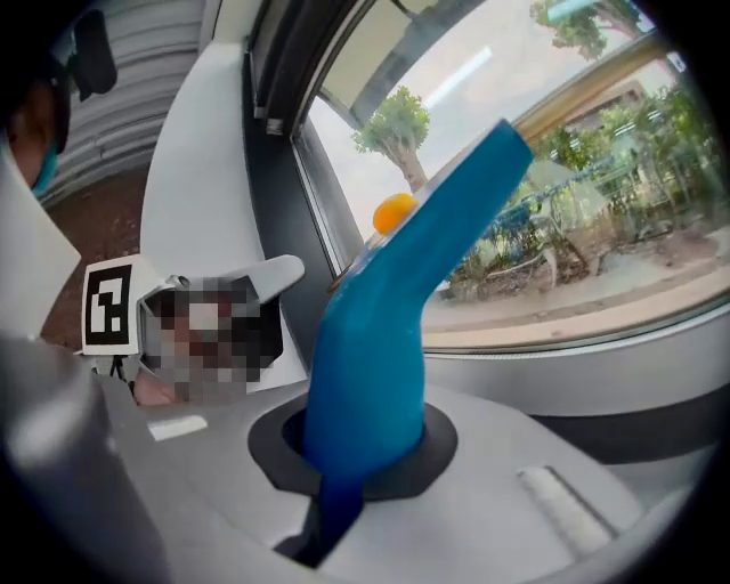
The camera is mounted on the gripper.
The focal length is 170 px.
From the camera's viewpoint, the farther of the squeegee at 412,298 and the spot at 298,173 is the spot at 298,173.
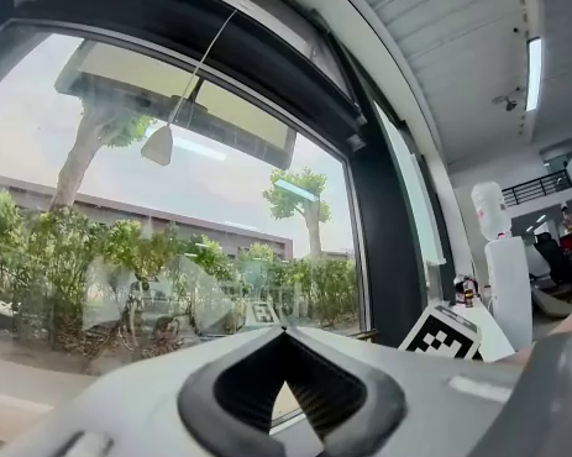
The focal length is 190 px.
From the camera's viewpoint, the farther of the spot at 150,124 and the spot at 412,115 is the spot at 412,115.
